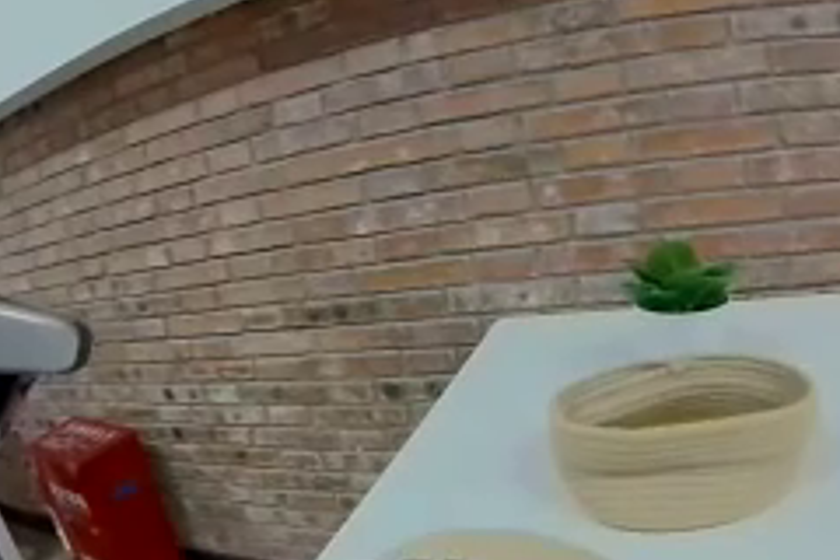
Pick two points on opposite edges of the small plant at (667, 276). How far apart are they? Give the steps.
Actual size ≈ 10.9 cm
Endpoints: (631, 276), (729, 276)
Size in the image = 729 − 631 = 98 px
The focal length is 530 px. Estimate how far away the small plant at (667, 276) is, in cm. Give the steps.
Depth = focal length × actual size ÷ size in the image = 530 × 10.9 ÷ 98 = 58.9 cm
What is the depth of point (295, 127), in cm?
102.0
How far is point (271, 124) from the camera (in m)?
1.03
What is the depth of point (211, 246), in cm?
115.8
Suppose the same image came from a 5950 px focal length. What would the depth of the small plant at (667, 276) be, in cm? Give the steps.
Depth = focal length × actual size ÷ size in the image = 5950 × 10.9 ÷ 98 = 661.8 cm
